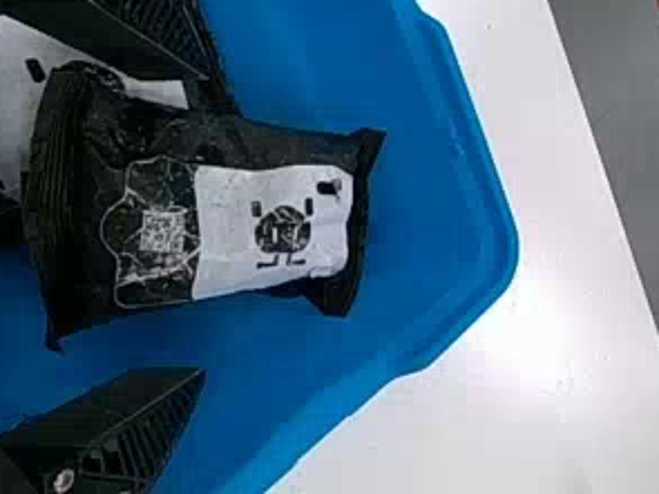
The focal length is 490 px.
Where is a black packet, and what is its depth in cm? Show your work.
Position in the image: (193, 204)
Opposite edges: (25, 198), (362, 252)
Size in pixels = √((362 − 25)² + (252 − 198)²) = 341 px
Real size ≈ 12.5 cm
Depth = focal length × real size / size in pixels = 490 × 12.5 / 341 = 18.0 cm
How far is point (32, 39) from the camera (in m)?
0.15
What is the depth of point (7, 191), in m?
0.15
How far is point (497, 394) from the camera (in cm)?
32.5
